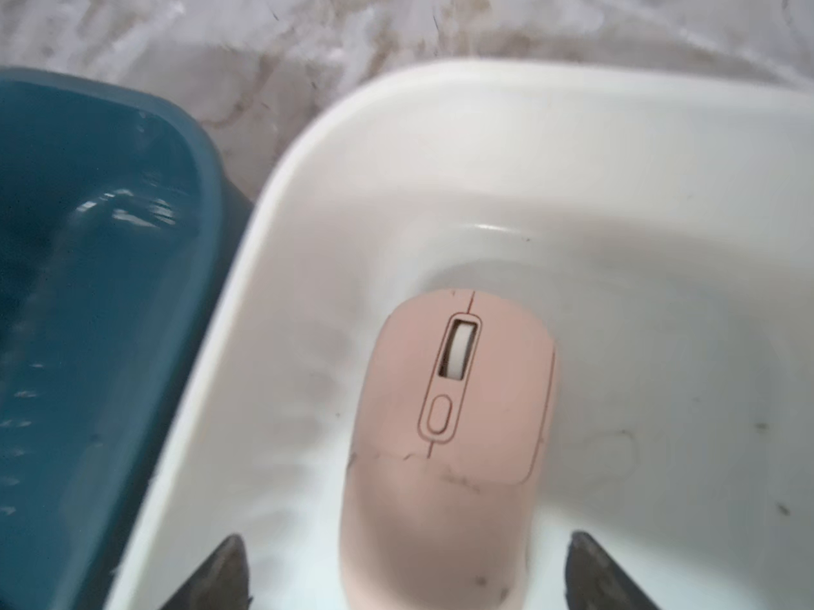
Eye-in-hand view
Question: how far should the hand go to the side and up or down to be in front of the white bin located at [603, 102]
Answer: About 44 millimetres to the right and 84 millimetres up.

Question: tcp to the white bin located at [603, 102] along the approach axis, how far
Answer: It's 48 millimetres.

